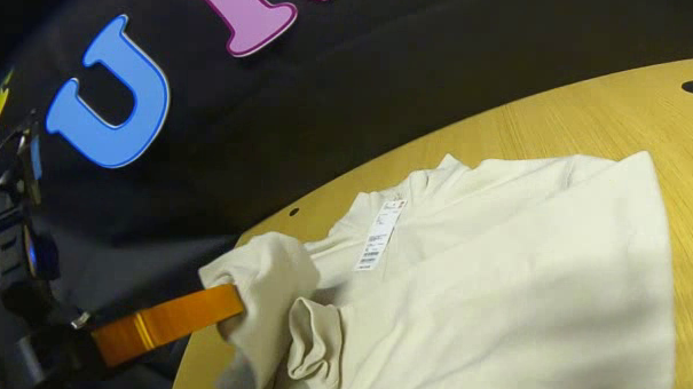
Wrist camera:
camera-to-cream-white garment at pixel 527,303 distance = 0.215 m
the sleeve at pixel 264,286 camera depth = 0.306 m
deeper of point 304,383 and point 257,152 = point 257,152
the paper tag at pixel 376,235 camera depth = 0.448 m
